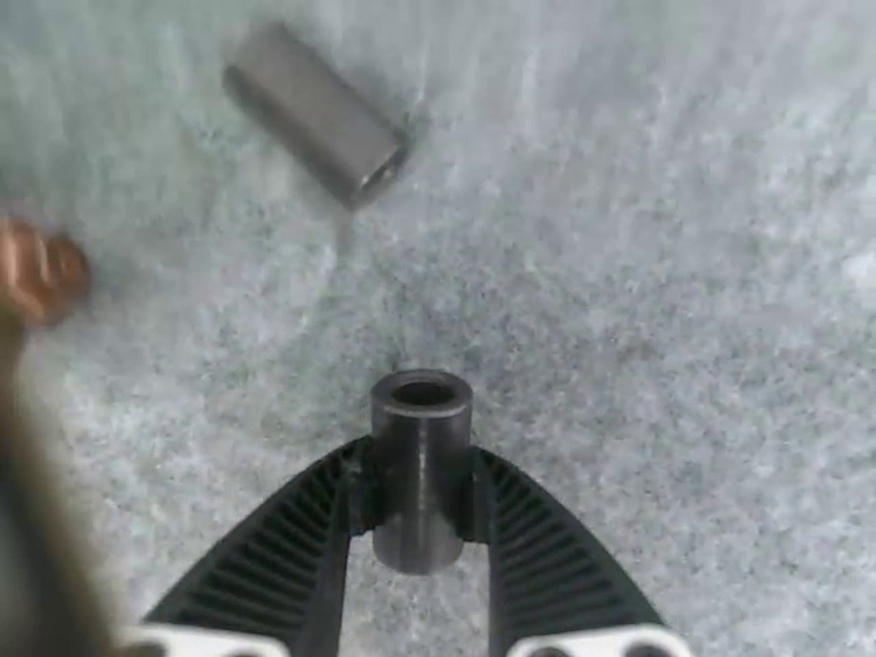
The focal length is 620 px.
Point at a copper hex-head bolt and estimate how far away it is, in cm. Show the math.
Location: (44, 267)
Opposite edges: (45, 236), (45, 325)
Apparent size = 325 − 236 = 89 px
Real size ≈ 1.7 cm
Depth = focal length × real size ÷ apparent size = 620 × 1.7 ÷ 89 = 11.8 cm
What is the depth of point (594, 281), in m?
0.132
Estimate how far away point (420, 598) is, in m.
0.140
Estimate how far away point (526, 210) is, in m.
0.130
